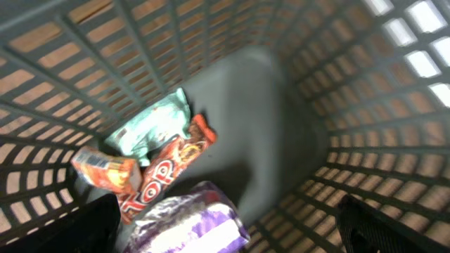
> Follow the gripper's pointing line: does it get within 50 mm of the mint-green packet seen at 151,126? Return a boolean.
False
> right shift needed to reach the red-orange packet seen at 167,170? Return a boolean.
False
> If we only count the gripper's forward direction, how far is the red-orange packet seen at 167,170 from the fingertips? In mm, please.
201 mm.
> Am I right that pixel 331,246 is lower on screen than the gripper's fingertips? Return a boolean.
True.
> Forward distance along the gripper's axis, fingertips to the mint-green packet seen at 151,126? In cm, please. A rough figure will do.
20 cm.
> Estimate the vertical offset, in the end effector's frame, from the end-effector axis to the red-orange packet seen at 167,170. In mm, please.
Down 132 mm.
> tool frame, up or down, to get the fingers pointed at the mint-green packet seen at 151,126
Down.
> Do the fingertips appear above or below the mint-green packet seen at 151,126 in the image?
Below.
